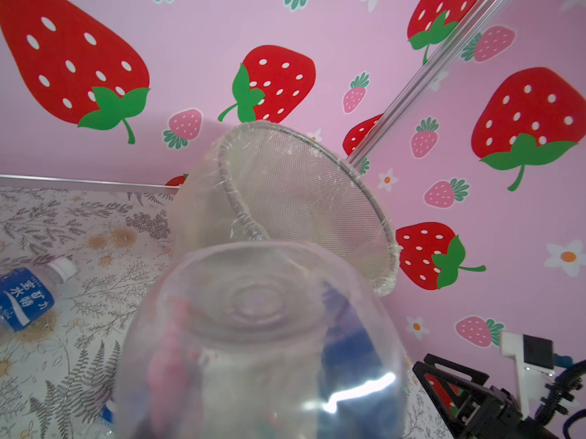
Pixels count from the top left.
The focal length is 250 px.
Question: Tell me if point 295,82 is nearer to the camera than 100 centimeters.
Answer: Yes

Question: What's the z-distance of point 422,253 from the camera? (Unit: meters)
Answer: That's 0.711 meters.

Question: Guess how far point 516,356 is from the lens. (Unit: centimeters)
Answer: That's 33.0 centimeters.

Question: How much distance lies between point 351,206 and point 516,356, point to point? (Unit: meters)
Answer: The distance is about 0.271 meters.

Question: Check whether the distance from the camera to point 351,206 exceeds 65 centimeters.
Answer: No

